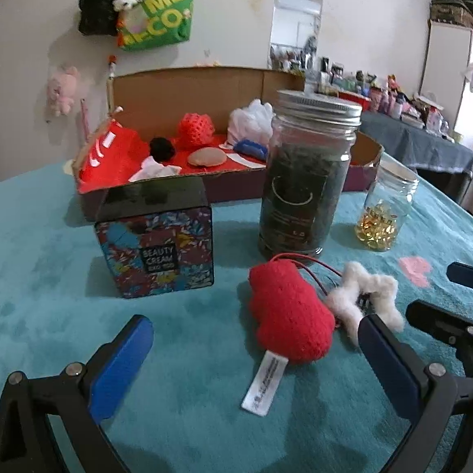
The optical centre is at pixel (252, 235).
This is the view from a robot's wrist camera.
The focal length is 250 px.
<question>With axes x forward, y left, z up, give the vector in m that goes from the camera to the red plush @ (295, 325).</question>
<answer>(0.123, -0.021, -0.041)</answer>
